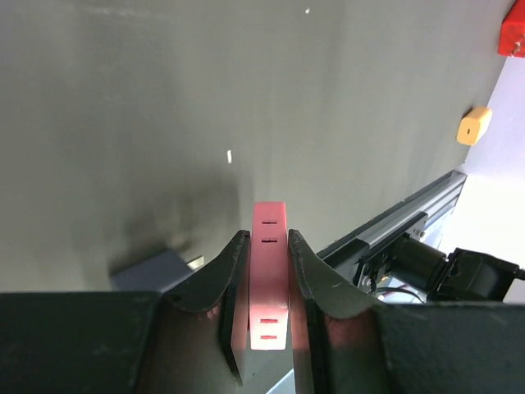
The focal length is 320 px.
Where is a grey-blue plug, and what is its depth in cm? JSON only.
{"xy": [156, 268], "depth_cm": 15.9}
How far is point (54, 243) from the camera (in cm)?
12.9
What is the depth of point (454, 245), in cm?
71.2
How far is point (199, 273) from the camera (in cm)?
9.4
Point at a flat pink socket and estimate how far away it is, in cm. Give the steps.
Location: (269, 226)
Edge pixels: (269, 202), (269, 350)
Span in pixels = 350 - 202 = 148 px
Physical span ≈ 6.8 cm
Depth = focal length * physical span / span in pixels = 320 * 6.8 / 148 = 14.7 cm
